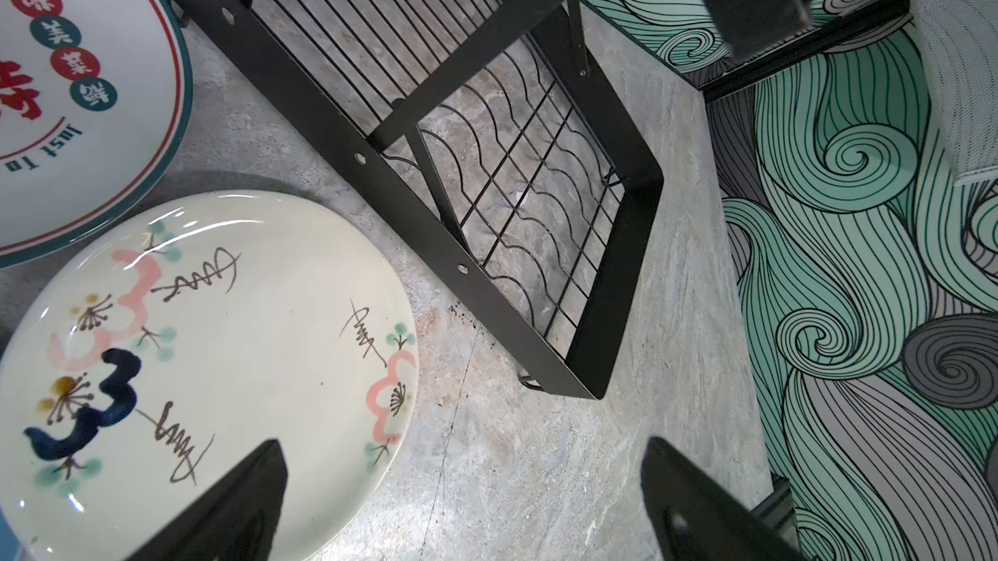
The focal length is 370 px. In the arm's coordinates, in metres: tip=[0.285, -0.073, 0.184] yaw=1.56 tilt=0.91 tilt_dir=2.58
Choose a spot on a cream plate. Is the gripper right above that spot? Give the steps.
Cream plate: at (217, 336)
Spot straight below the gripper: (305, 394)
Gap right in the picture ≈ -0.052 m
Gap up in the picture ≈ 0.031 m
Picture right, in the arm's axes = (cos(yaw), sin(yaw)) = (cos(1.56), sin(1.56)) = (0.011, 1.000)
Picture up, in the arm's axes = (-sin(yaw), cos(yaw)) = (-1.000, 0.011)
Move = gap right · picture right + gap up · picture up = -0.052 · (0.011, 1.000) + 0.031 · (-1.000, 0.011) = (-0.032, -0.052) m
Goal = tip + move = (0.285, -0.073) + (-0.032, -0.052) = (0.253, -0.125) m
Length of the move = √((-0.032)² + (-0.052)²) = 0.061 m
Lined up (within 0.02 m)? 0.061 ≥ 0.02, so no
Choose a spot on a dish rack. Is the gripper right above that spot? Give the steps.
Dish rack: at (411, 213)
Spot straight below the gripper: (305, 394)
Gap right in the picture ≈ 0.041 m
Gap up in the picture ≈ 0.103 m
Picture right, in the arm's axes = (cos(yaw), sin(yaw)) = (cos(1.56), sin(1.56)) = (0.011, 1.000)
Picture up, in the arm's axes = (-sin(yaw), cos(yaw)) = (-1.000, 0.011)
Move = gap right · picture right + gap up · picture up = 0.041 · (0.011, 1.000) + 0.103 · (-1.000, 0.011) = (-0.103, 0.042) m
Goal = tip + move = (0.285, -0.073) + (-0.103, 0.042) = (0.182, -0.031) m
Length of the move = √((-0.103)² + 0.042²) = 0.111 m
Lined up (within 0.02 m)? 0.111 ≥ 0.02, so no
